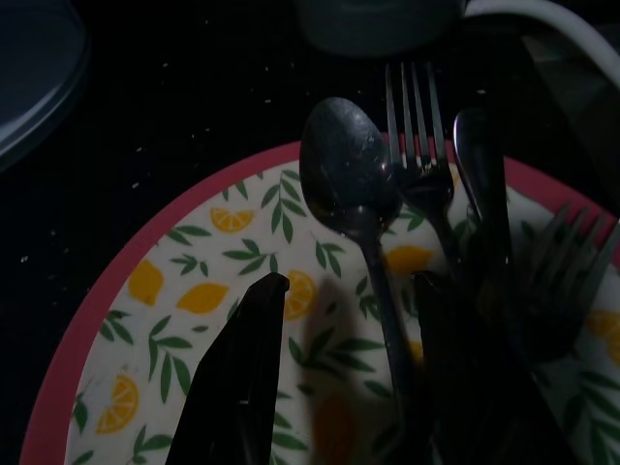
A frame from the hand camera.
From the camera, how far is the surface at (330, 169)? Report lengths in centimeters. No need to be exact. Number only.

16

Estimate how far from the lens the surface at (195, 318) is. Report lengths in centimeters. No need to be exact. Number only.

15

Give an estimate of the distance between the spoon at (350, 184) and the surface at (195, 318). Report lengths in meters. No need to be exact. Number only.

0.08

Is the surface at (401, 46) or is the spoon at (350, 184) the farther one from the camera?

surface at (401, 46)

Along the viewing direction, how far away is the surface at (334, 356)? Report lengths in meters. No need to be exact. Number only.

0.13

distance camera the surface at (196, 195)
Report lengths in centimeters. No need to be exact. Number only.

17

